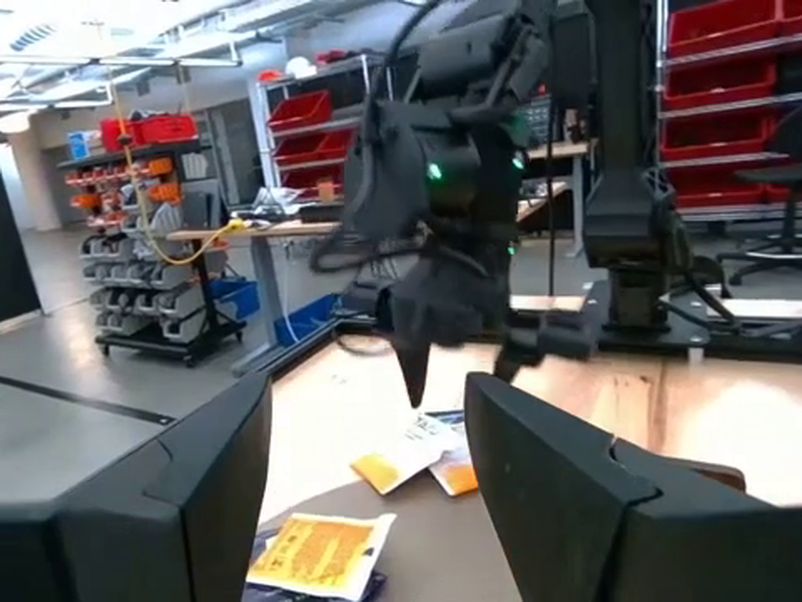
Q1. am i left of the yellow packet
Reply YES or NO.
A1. NO

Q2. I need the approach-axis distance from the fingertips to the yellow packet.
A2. 6.6 in

